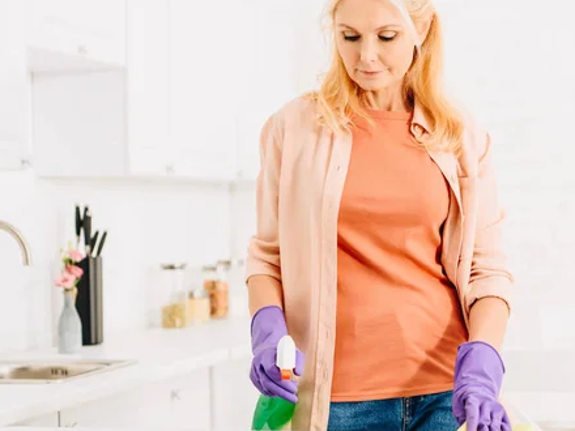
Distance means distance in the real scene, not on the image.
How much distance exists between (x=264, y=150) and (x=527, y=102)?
249 centimetres

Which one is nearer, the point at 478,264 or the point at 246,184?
the point at 478,264

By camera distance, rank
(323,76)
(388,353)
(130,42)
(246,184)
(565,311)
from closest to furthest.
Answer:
(388,353) < (323,76) < (130,42) < (565,311) < (246,184)

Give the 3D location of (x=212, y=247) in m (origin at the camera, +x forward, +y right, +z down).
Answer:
(4.37, -0.30, 0.13)

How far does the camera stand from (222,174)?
12.5 feet

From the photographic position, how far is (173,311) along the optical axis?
3.81m

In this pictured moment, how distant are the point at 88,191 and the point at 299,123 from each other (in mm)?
1808

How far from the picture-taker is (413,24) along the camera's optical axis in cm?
180

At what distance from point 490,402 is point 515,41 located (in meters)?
2.94

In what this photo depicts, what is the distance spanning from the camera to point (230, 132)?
3859mm

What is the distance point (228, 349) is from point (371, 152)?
1.59 meters

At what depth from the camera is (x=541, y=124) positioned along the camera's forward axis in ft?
13.6

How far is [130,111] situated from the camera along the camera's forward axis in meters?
3.17

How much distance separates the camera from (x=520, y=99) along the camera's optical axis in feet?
13.6

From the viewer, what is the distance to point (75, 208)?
3.38 m

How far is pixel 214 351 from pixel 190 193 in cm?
116

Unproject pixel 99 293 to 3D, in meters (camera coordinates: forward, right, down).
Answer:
(3.31, -0.56, 0.23)

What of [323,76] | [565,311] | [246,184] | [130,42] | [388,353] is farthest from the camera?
[246,184]

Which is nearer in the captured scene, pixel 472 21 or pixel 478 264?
pixel 478 264

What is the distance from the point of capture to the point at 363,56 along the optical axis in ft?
5.69

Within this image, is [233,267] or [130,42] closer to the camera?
[130,42]

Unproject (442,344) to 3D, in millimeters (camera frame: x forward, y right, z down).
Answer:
(1756, 248, 206)

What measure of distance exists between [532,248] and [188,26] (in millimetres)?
1569
